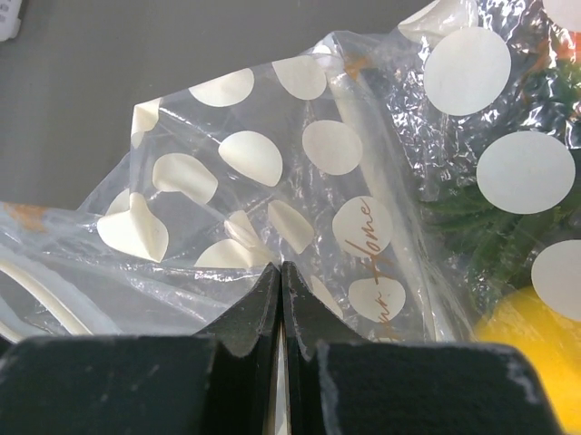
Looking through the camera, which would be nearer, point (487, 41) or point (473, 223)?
point (487, 41)

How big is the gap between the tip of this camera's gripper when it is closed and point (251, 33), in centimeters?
20.0

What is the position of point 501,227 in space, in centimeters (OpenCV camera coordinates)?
(8.3, 0.3, 13.9)

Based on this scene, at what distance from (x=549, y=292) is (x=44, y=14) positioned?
1.488 ft

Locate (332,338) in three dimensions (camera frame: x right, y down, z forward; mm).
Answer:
(9, 25, 75)

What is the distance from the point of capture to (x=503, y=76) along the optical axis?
0.12 m

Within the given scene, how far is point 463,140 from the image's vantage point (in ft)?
0.44

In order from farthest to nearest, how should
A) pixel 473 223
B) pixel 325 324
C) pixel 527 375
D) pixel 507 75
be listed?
pixel 473 223 > pixel 507 75 > pixel 325 324 > pixel 527 375

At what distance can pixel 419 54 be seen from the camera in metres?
0.14

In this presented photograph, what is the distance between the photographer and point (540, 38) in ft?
0.37

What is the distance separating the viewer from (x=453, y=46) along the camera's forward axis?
0.13 m

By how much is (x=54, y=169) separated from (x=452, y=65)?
344 millimetres

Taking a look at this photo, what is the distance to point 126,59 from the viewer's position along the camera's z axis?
0.30 meters

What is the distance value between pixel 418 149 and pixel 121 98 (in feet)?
0.86

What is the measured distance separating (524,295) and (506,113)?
72 mm

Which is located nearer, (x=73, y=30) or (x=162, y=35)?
(x=162, y=35)

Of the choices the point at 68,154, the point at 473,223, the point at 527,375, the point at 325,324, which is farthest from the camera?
the point at 68,154

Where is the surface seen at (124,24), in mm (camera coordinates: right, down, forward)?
(-144, -171, 306)

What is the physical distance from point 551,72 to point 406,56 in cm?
5.1

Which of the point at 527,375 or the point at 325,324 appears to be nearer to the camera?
the point at 527,375

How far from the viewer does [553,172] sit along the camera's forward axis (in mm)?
118

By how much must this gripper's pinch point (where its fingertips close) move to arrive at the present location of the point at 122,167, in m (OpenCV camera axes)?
(-0.139, -0.066, 0.152)

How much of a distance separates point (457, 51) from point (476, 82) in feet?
0.04

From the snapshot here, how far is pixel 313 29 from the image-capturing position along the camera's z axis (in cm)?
24.9

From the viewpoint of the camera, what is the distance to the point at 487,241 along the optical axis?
0.15 m

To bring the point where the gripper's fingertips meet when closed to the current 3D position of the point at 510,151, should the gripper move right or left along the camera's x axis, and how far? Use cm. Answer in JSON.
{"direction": "right", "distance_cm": 8.2}

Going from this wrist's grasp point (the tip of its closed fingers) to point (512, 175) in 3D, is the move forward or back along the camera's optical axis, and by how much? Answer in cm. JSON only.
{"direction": "back", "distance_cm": 2.2}
